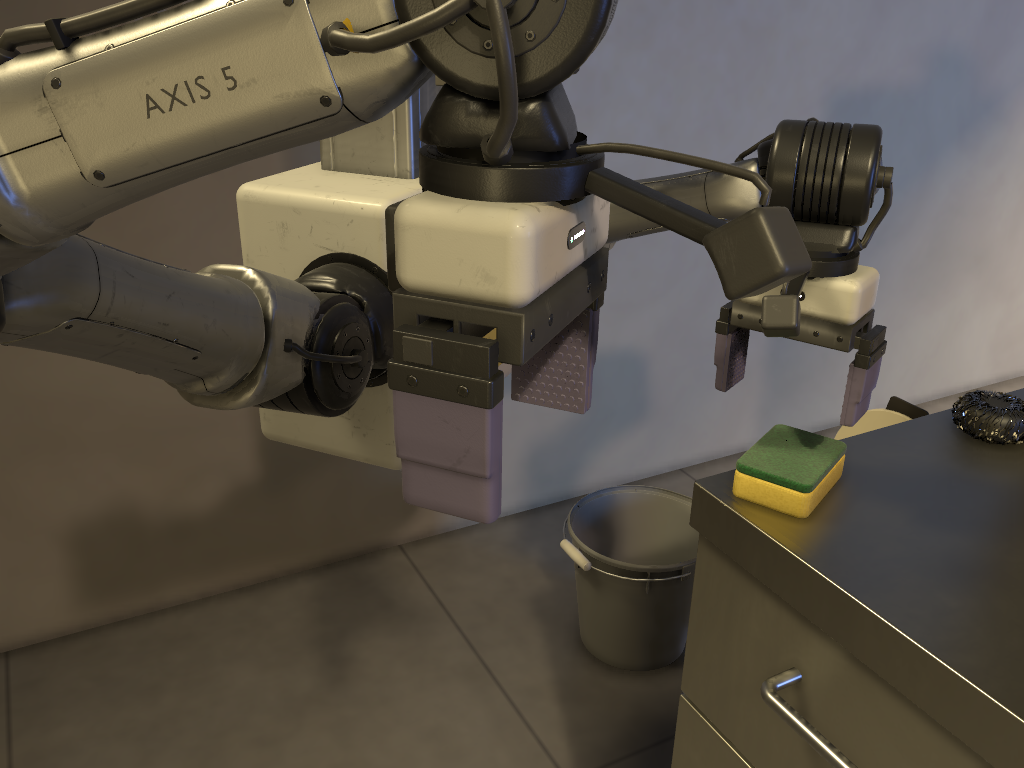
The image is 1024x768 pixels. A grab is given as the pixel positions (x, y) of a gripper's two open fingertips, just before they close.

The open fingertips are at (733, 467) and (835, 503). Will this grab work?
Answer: Yes

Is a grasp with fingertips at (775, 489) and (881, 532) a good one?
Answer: No

